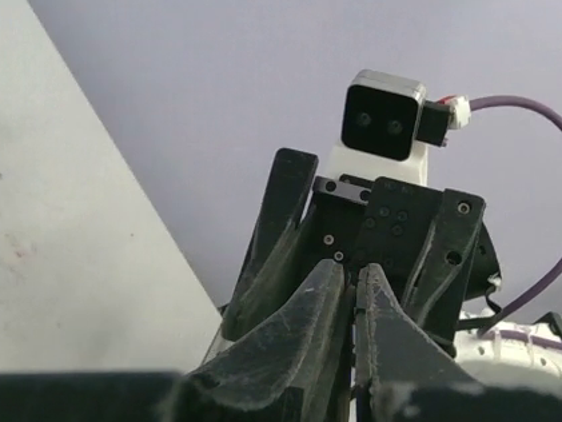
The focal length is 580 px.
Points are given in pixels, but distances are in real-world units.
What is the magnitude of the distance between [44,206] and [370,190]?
0.374 meters

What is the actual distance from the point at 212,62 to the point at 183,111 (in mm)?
76

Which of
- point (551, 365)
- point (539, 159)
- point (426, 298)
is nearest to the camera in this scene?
point (426, 298)

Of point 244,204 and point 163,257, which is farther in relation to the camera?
point 244,204

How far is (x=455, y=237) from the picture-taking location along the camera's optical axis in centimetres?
28.4

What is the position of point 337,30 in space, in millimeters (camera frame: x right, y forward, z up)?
(72, 723, 227)

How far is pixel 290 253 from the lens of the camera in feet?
0.928

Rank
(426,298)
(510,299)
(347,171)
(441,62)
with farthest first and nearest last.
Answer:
(510,299), (441,62), (347,171), (426,298)

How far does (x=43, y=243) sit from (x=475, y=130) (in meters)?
0.531

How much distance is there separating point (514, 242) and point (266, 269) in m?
0.655

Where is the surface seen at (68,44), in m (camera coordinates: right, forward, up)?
(-0.262, 0.770, 0.209)

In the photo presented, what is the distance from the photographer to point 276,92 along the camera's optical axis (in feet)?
2.485

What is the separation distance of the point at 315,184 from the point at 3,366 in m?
0.283

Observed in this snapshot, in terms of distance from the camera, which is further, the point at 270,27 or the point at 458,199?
the point at 270,27

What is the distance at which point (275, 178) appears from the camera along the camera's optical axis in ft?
0.999

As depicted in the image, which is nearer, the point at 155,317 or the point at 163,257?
the point at 155,317

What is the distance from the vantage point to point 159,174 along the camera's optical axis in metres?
0.809

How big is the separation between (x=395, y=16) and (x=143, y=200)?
0.391 m

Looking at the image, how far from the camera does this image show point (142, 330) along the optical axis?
624mm

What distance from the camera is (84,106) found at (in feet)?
2.388

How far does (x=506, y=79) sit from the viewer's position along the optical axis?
726 mm

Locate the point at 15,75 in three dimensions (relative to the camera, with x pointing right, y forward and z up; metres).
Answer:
(-0.264, 0.627, 0.137)

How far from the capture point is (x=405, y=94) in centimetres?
30.7
